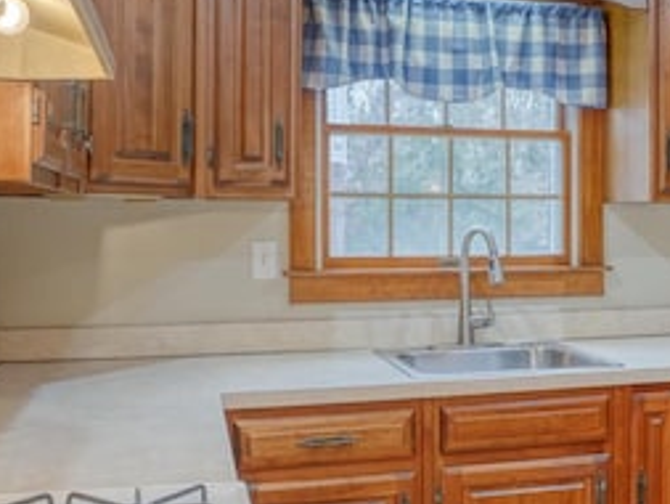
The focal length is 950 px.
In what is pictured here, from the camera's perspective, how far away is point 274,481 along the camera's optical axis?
2422mm

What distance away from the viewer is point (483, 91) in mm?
3066

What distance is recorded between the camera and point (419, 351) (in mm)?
2979

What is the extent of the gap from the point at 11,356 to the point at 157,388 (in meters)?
0.64

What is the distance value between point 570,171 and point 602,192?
13cm

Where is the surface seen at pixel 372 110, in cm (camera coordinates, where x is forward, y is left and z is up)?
(317, -13, 47)

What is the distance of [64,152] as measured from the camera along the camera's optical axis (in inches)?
76.8

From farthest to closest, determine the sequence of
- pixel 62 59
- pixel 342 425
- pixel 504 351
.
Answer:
1. pixel 504 351
2. pixel 342 425
3. pixel 62 59

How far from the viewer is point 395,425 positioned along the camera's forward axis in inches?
96.9

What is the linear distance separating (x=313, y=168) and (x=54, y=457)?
5.06 ft

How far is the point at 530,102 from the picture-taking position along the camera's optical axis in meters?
3.23

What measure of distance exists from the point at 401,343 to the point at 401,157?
0.62 meters

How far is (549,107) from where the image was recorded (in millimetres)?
3238

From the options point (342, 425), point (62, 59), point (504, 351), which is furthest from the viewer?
point (504, 351)

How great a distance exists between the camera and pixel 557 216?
326 cm

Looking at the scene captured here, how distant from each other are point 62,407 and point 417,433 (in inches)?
33.2

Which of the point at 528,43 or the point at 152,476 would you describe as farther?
the point at 528,43

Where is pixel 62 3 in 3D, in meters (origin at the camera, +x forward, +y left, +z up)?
(1.16, 0.31, 0.29)

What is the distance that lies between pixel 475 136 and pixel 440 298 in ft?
1.87

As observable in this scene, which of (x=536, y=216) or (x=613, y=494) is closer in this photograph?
(x=613, y=494)

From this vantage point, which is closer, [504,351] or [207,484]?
[207,484]

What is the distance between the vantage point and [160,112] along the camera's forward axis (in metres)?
2.62

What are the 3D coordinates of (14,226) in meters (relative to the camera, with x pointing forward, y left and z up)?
(2.89, 0.89, 0.08)
